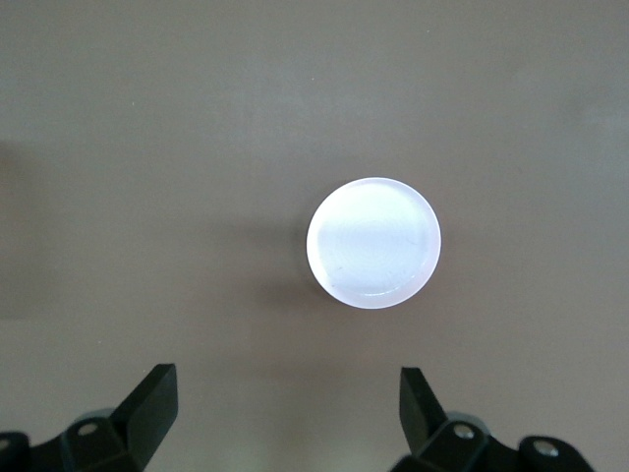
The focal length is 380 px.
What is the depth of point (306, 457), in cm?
60.6
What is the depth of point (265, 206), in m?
0.530
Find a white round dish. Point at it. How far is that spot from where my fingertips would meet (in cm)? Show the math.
Where the fingertips would meet: pixel (292, 376), depth ~ 16.4 cm
White round dish: pixel (374, 235), depth ~ 53.3 cm
Ahead = object depth - fingertip depth = 53.3 - 16.4 = 36.9 cm
Right of the fingertips ~ 9.2 cm
Down from the fingertips ~ -6.3 cm
Total distance = sqrt(ahead**2 + right**2 + down**2) = sqrt(36.9**2 + 9.2**2 + (-6.3)**2) = 38.5 cm
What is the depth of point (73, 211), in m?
0.529
